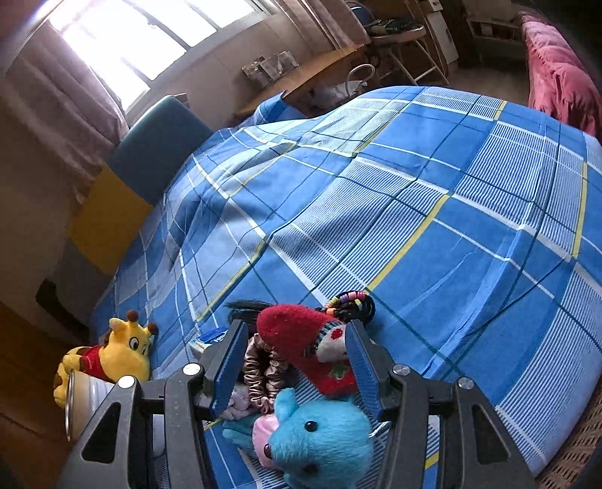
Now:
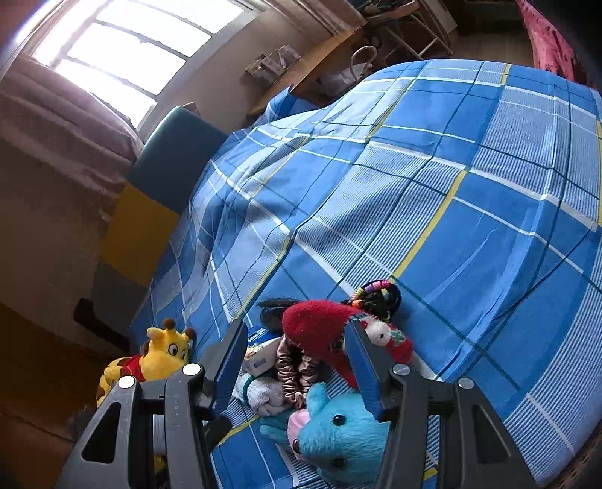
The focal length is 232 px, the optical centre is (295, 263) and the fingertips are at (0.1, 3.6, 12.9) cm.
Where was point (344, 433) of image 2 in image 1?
[317, 439]
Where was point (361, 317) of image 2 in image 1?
[336, 325]
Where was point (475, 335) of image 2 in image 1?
[446, 349]
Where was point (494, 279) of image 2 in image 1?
[467, 298]
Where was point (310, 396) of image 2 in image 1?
[279, 402]
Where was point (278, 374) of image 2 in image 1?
[244, 377]
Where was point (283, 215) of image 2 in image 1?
[260, 218]
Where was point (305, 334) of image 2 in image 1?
[279, 337]
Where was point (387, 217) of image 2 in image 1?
[366, 232]
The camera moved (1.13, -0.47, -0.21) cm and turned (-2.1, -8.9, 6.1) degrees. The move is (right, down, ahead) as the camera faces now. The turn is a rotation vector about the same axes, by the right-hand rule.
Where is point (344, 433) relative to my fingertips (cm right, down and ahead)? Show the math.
In image 1: (317, 439)
Lens distortion: too large to triangulate
Depth ≈ 11.1 cm
Right of the camera ≈ 3.0 cm
Down from the camera ≈ 10.4 cm
Offset = (right, down, depth) - fingertips = (3.0, 10.4, 11.1) - (0.1, 3.6, 12.9) = (2.9, 6.8, -1.8) cm
Between the fingers? no
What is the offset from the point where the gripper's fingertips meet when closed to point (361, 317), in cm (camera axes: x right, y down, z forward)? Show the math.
In image 1: (336, 325)
Lens distortion: small
With the camera's turn undone = (336, 325) rotated by (2.1, 8.9, -6.1) degrees = (380, 312)
Parallax in x = 380 - 361 = 19 px
Pixels from centre = 380 - 295 = 85 px
Depth = (focal length · move right - pixels from centre · move ahead) / parallax = (232 · 1.13 - 85 · (-0.21)) / 19 = (262.16 - (-17.85)) / 19 = 280.01 / 19 = 14.7 cm
Right of the camera ≈ 4.3 cm
Down from the camera ≈ 3.6 cm
Offset = (right, down, depth) - fingertips = (4.3, 3.6, 14.7) - (0.1, 3.6, 12.9) = (4.2, 0.0, 1.8) cm
Between the fingers? no
